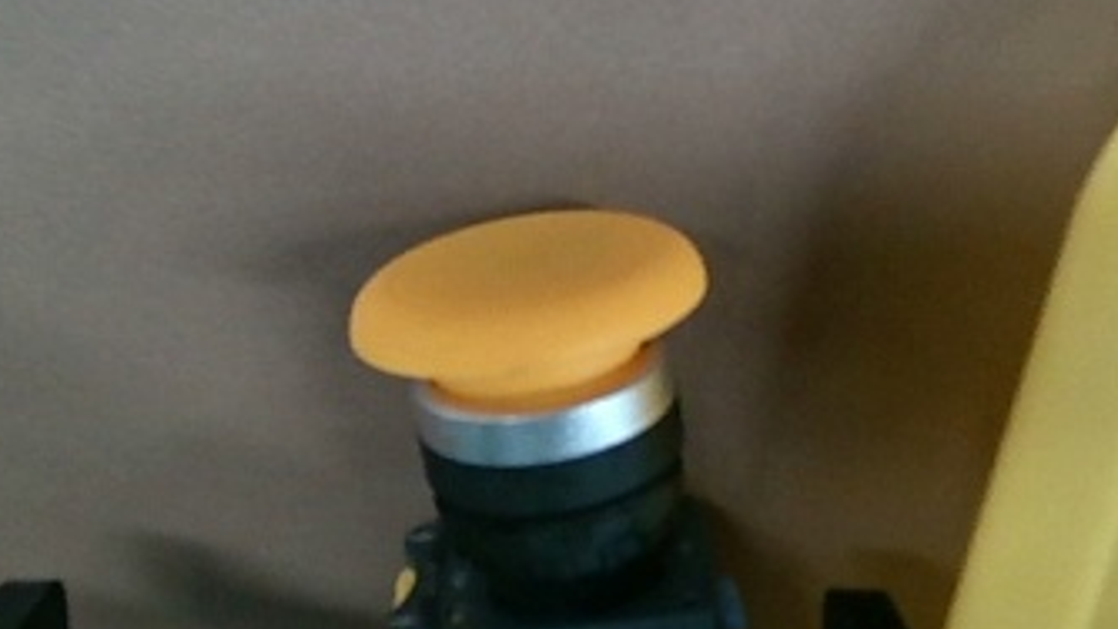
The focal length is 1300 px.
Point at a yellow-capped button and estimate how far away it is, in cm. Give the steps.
Pixel: (527, 312)
Endpoints: (354, 341), (704, 283)
Apparent span = √((704 - 354)² + (341 - 283)²) = 355 px
Actual span ≈ 3.7 cm
Distance = focal length × actual span / apparent span = 1300 × 3.7 / 355 = 13.5 cm
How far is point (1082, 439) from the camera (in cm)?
13.1
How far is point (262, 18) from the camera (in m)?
0.16
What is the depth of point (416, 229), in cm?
16.0
